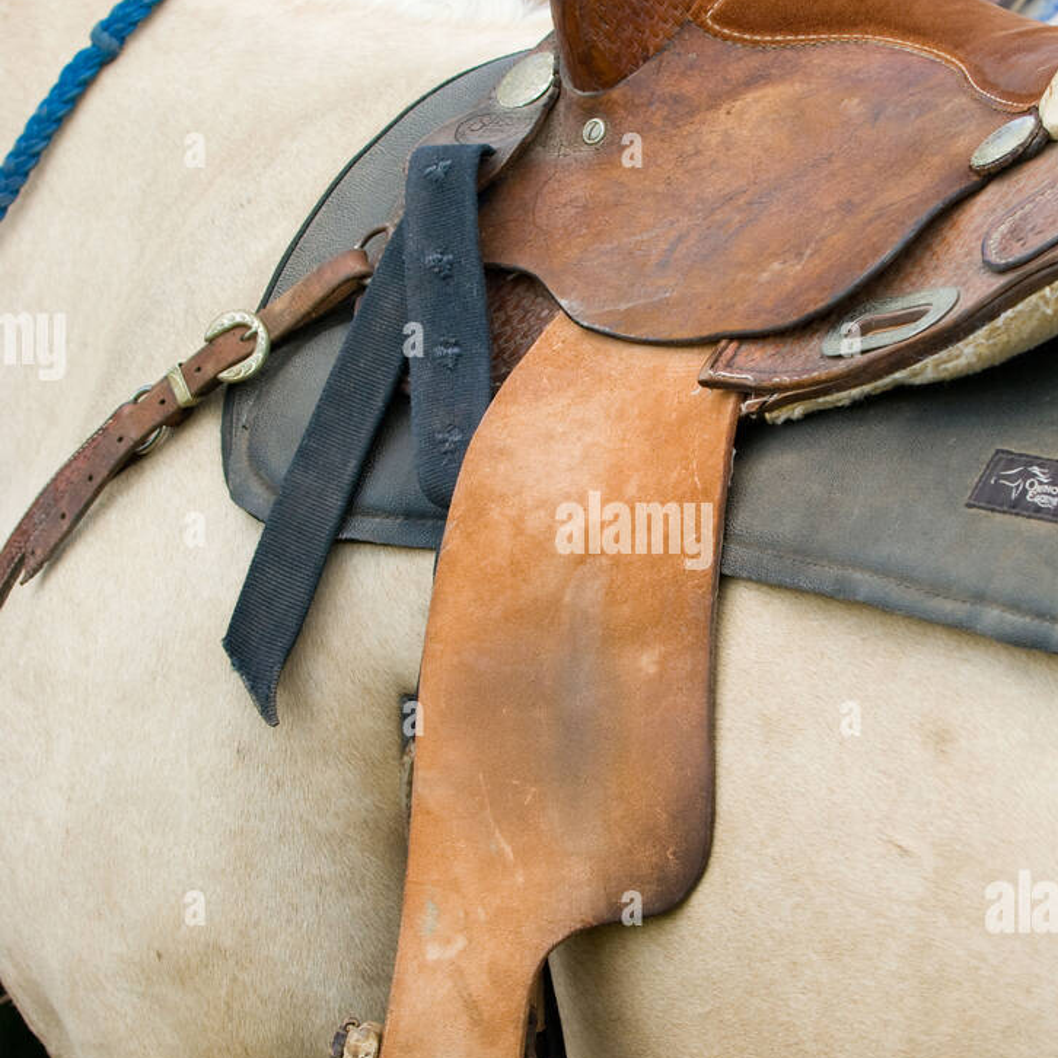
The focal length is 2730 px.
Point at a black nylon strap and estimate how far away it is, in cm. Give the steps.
Position in the image: (353, 423)
Edges: (255, 707), (467, 147)
Size in the image = sqrt((467 - 255)^2 + (707 - 147)^2) = 599 px
Actual size: about 29.3 cm
Distance from the camera = focal length * actual size / size in the image = 2730 * 29.3 / 599 = 133.5 cm
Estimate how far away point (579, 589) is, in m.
1.25
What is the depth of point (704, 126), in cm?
132.1
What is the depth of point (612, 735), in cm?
123.1
